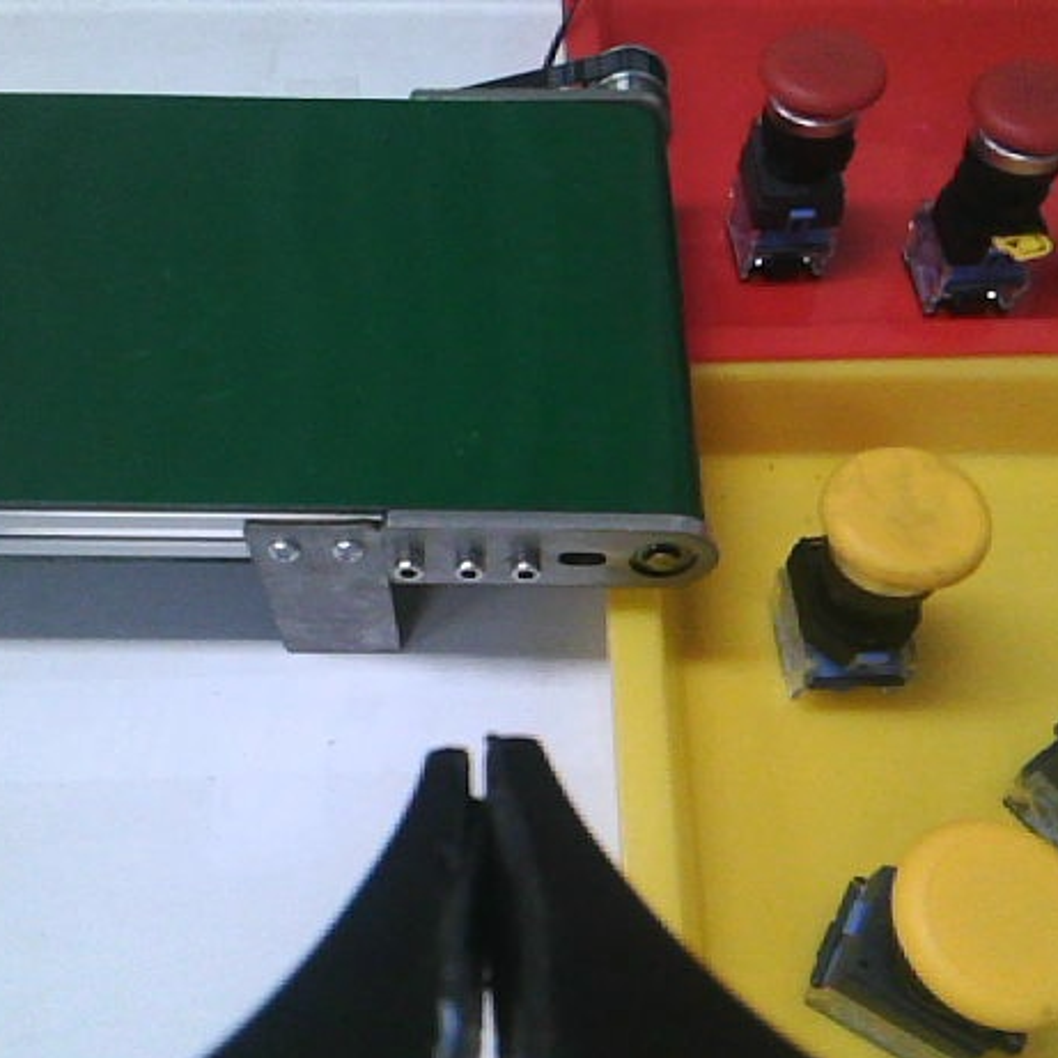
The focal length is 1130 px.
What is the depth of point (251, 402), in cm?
28.7
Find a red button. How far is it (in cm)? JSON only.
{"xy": [820, 69], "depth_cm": 34.3}
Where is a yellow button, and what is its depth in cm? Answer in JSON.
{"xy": [994, 912], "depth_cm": 21.5}
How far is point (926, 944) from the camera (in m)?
0.21
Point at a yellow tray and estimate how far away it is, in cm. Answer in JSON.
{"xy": [765, 797], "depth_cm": 30.3}
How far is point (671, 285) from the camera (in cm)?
31.1
